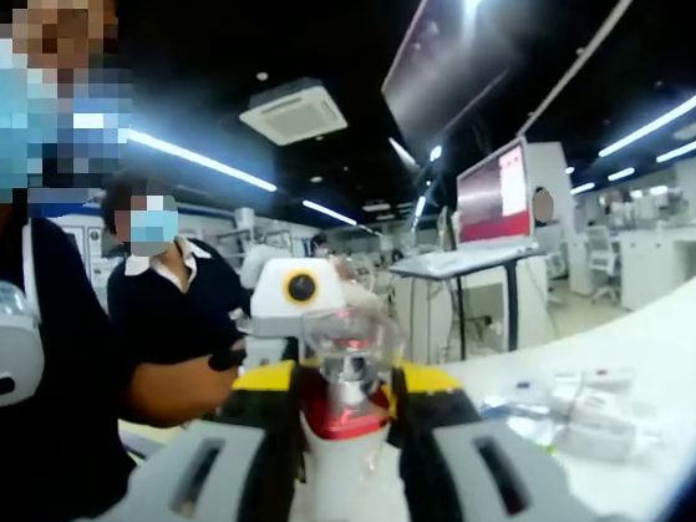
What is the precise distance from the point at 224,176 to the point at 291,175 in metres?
1.256

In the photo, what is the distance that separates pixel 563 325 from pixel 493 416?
2.596 m

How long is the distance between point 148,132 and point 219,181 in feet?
6.750

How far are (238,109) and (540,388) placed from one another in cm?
307.1

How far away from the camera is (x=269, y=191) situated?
5103mm

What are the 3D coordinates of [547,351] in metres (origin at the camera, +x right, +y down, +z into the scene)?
(0.356, 0.167, 0.346)

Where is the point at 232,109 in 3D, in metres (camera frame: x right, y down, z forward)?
(-1.248, -1.620, 2.254)

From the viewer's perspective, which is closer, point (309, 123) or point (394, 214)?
point (309, 123)

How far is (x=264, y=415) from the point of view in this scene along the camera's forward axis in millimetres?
70

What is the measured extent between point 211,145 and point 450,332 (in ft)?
11.355

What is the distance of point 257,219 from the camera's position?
18.392ft

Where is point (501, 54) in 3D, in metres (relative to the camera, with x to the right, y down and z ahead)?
(0.313, -0.417, 0.333)

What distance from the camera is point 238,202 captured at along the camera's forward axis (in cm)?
530.9

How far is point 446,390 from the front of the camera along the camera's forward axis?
84 mm

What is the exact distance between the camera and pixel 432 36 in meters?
0.475

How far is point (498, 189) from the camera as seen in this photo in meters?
0.560

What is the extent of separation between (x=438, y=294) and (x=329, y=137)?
2732 millimetres

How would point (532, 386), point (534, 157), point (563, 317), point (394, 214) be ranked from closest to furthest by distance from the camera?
point (532, 386)
point (563, 317)
point (534, 157)
point (394, 214)

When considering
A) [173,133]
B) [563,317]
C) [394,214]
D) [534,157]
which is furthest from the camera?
[394,214]

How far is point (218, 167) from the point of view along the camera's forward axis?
11.062 ft

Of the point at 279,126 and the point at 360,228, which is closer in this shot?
the point at 279,126

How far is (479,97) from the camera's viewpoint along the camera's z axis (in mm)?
463
